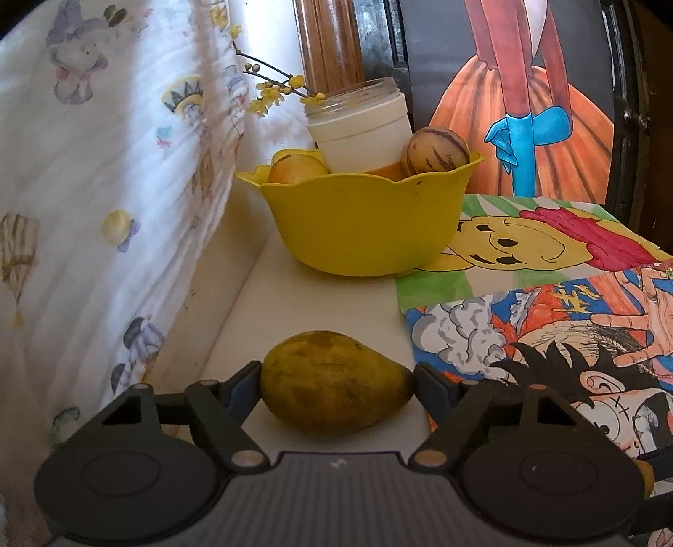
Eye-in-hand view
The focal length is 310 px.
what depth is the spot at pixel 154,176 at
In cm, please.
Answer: The spot at pixel 154,176 sits about 11.9 centimetres away.
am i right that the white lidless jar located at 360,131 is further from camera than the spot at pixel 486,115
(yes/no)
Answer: No.
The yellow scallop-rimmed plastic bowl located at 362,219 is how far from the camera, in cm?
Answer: It's roughly 20.8 centimetres from the lens.
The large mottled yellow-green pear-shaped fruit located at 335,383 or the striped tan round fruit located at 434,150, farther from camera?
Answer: The farther one is the striped tan round fruit.
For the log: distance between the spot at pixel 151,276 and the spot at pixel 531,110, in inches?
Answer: The distance is about 29.6 inches.
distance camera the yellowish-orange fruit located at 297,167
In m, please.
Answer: Looks like 0.232 metres.
